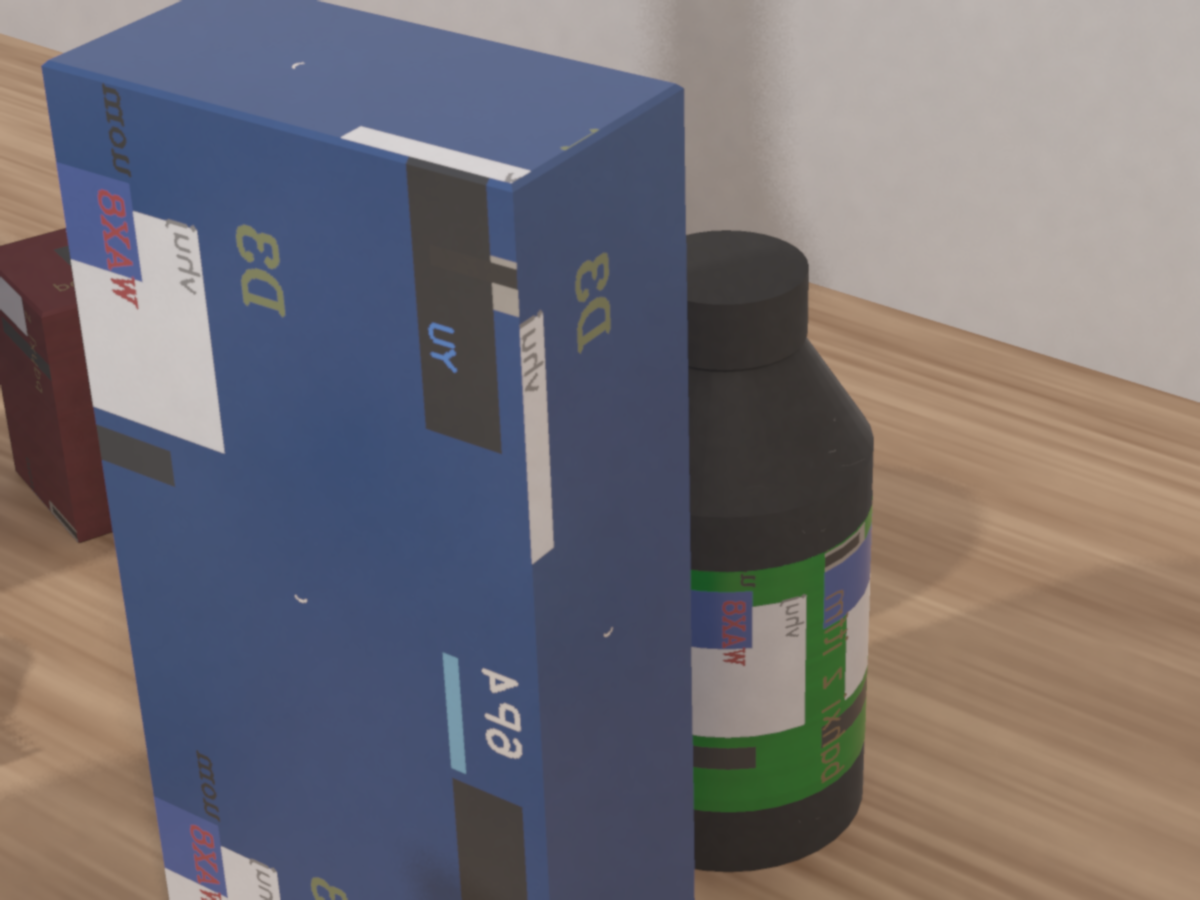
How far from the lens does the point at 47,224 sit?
744 millimetres

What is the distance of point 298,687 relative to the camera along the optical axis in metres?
0.381

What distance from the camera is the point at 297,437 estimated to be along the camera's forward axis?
0.355 meters

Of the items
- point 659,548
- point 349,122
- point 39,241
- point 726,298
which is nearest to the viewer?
point 349,122

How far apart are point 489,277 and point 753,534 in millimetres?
134

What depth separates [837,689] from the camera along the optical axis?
18.40 inches

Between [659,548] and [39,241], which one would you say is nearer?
[659,548]

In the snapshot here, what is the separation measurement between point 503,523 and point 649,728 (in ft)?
0.190

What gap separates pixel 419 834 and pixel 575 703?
0.039 m

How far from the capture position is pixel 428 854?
0.381 m

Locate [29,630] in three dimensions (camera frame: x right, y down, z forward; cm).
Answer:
(-12.9, 4.1, 55.8)

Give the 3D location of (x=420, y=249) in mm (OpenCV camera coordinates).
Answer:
(-24, -26, 323)

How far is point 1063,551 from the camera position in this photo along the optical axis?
1.880 ft

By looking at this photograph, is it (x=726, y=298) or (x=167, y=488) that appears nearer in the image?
(x=167, y=488)

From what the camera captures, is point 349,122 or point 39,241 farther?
point 39,241

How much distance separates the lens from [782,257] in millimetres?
445

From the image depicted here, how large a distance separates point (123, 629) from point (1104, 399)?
0.836 ft

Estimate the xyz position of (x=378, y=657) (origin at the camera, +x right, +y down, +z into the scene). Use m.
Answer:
(-0.033, 0.031, 0.366)

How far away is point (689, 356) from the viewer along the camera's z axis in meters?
0.437

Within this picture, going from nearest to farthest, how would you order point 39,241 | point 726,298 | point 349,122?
point 349,122, point 726,298, point 39,241

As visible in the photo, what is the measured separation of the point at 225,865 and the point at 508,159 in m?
0.154

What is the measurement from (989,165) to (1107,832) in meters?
0.215

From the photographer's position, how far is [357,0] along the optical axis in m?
0.762
